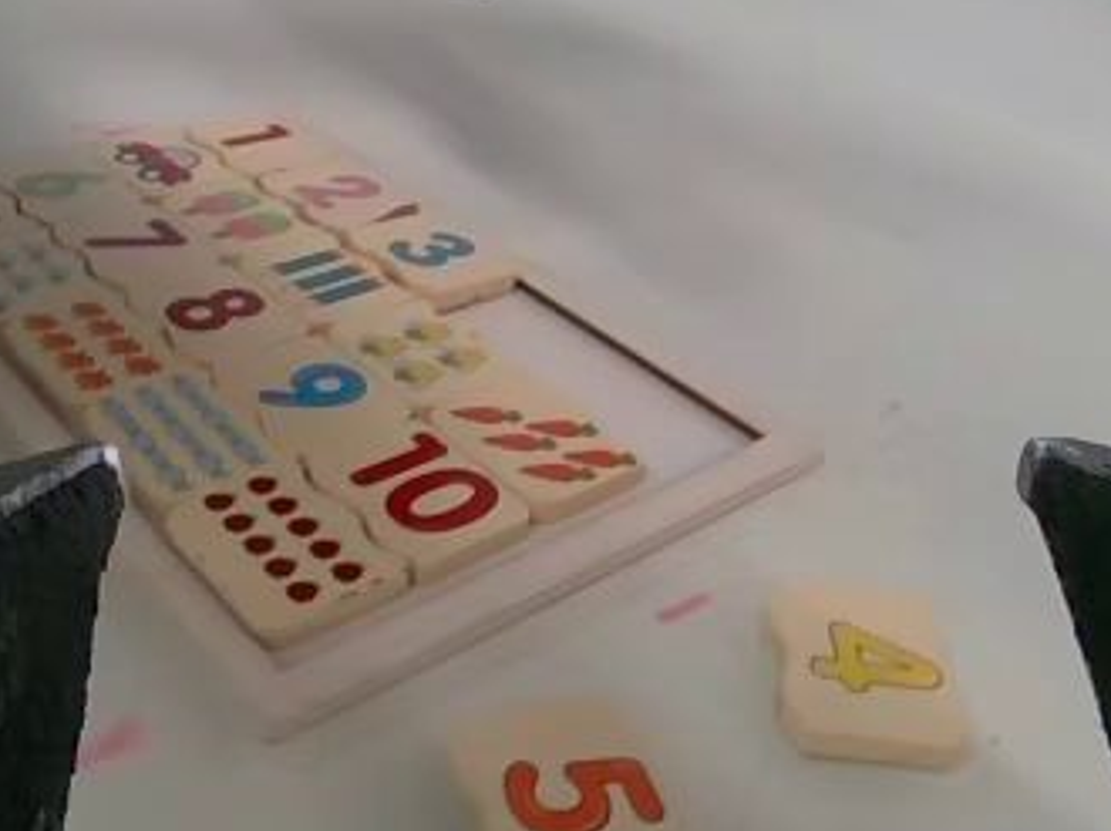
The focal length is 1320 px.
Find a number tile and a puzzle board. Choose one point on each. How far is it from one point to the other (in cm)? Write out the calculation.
Number tile: at (870, 688), depth ≈ 20.4 cm
Puzzle board: at (385, 442), depth ≈ 24.7 cm
Gap across the image ≈ 8.6 cm
Depth gap = 24.7 - 20.4 = 4.3 cm
Straight-line distance = √(gap across the image² + depth gap²) = √(8.6² + 4.3²) = 9.6 cm
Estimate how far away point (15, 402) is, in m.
0.25
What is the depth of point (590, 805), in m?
0.18
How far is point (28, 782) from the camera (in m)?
0.08
